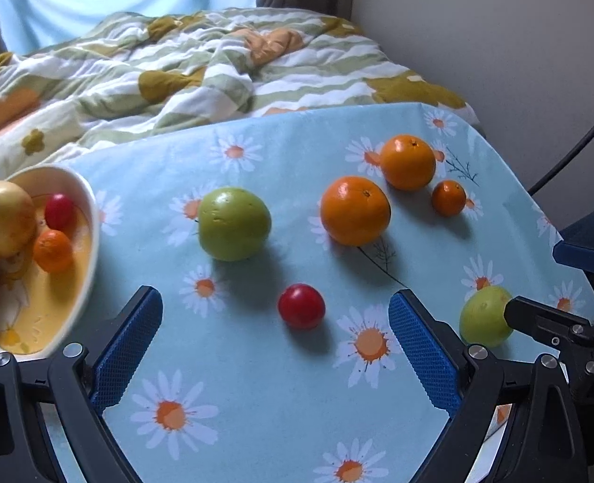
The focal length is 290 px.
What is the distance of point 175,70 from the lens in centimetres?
64.8

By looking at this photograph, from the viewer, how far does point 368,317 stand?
0.712 feet

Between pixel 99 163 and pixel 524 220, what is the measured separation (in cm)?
48.3

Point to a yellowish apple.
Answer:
(4,218)

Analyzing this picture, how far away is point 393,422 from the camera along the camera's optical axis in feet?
0.585

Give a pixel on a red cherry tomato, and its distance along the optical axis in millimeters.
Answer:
(59,211), 188 millimeters

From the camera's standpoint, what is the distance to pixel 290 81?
0.667 metres

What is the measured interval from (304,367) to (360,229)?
0.109 m

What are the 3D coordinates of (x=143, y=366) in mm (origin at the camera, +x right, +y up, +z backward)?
(-108, -94, -174)

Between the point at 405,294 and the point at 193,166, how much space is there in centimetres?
23.0

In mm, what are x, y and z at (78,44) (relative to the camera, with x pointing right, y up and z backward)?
(-773, 681, -624)

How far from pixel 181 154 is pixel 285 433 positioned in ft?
0.873

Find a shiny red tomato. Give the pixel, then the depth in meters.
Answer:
(300, 305), 0.190 meters

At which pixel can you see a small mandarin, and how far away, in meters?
(53,251), 0.167 meters

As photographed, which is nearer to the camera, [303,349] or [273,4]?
[303,349]

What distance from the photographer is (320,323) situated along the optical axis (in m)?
0.210

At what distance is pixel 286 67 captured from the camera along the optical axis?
706 mm

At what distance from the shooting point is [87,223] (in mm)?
206

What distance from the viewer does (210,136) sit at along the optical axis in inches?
11.20

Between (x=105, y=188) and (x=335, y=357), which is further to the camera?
(x=105, y=188)

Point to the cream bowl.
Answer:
(84, 223)

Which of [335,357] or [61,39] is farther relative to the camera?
[61,39]
